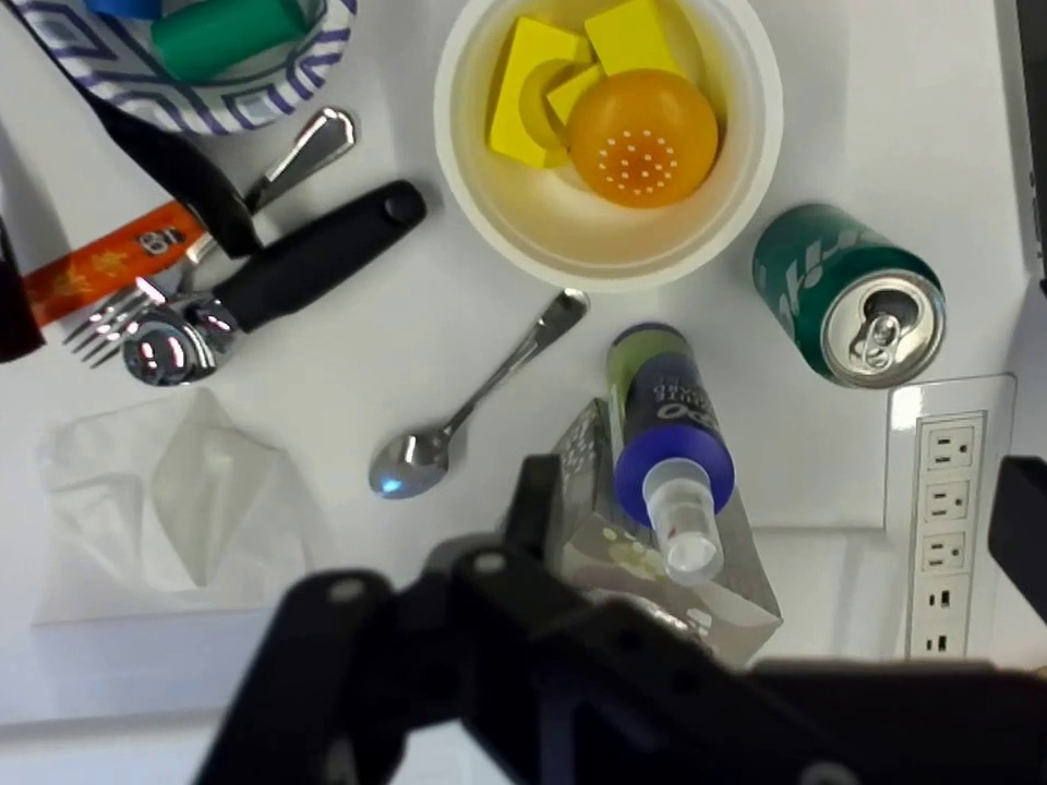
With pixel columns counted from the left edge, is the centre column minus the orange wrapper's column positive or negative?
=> Positive.
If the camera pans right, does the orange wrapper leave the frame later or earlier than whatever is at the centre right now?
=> Earlier.
